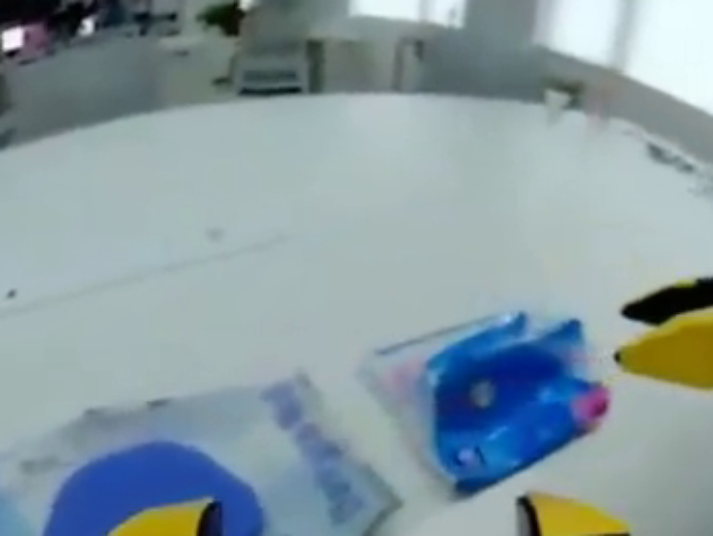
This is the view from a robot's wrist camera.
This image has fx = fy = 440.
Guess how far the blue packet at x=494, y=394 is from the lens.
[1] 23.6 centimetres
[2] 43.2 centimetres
1
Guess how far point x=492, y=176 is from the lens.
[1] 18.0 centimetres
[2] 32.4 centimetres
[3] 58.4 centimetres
3
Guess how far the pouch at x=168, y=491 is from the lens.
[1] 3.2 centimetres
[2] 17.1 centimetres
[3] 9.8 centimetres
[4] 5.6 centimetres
2
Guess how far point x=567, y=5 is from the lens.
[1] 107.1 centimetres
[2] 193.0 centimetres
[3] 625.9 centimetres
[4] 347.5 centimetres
2
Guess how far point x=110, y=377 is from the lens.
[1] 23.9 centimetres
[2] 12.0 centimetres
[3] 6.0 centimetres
1
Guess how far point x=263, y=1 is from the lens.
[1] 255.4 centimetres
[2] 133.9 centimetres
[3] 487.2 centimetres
3
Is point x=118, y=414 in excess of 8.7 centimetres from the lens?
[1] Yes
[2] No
1
